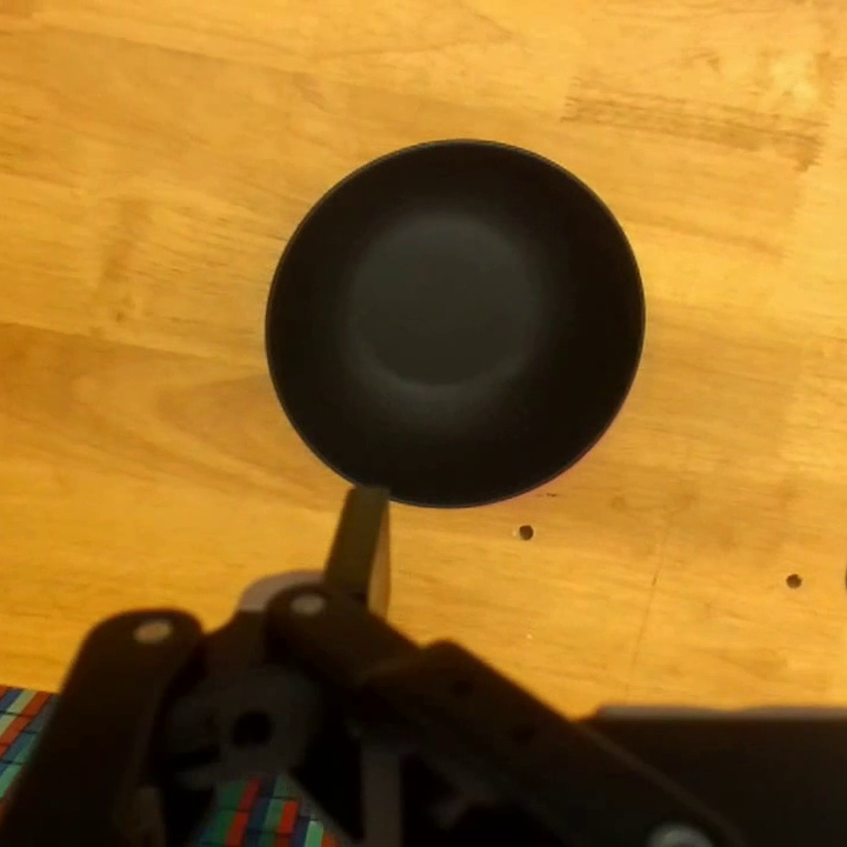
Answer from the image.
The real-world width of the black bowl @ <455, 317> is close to 174 mm.
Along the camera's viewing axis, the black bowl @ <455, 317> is 463 mm out.
